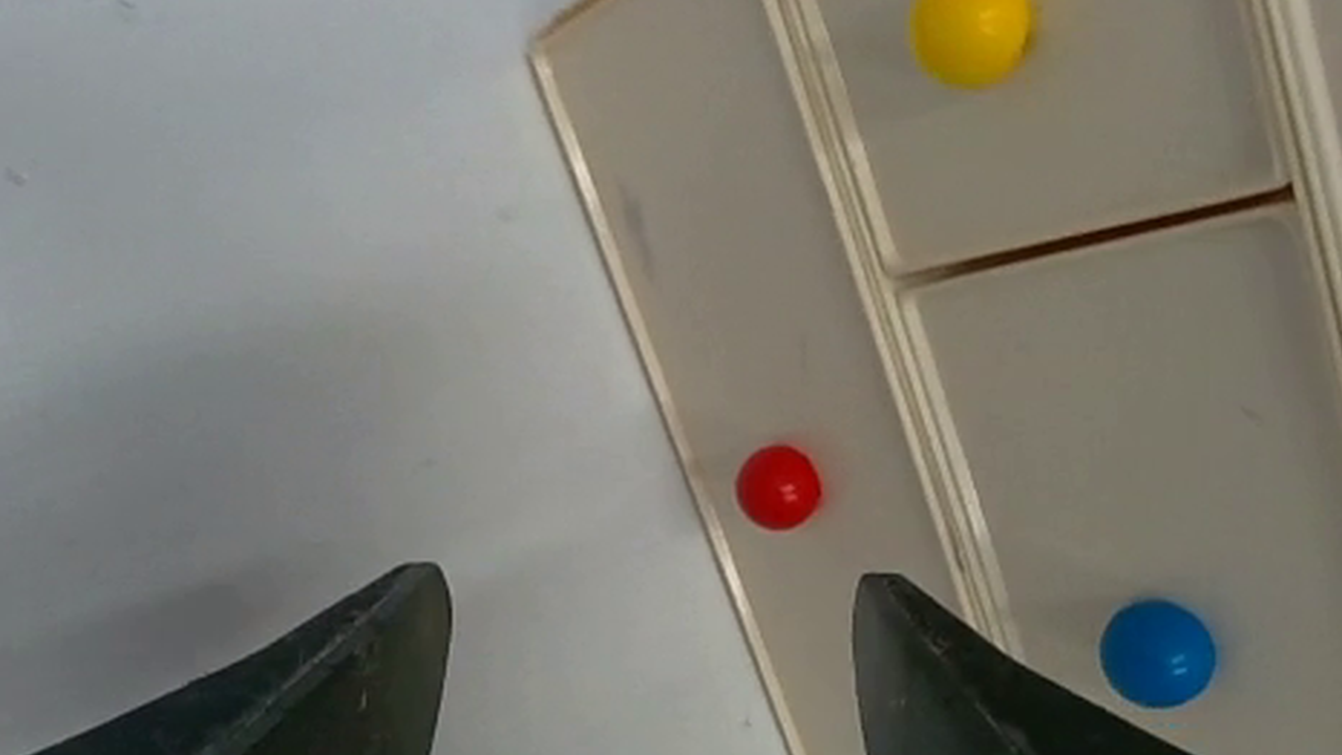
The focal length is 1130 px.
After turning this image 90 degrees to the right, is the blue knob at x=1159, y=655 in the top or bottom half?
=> bottom
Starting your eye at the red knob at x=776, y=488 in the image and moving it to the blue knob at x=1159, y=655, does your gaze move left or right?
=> right
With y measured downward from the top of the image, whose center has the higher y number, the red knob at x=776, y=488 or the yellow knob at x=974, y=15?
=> the red knob
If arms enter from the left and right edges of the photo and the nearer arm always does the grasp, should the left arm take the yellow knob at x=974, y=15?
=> no
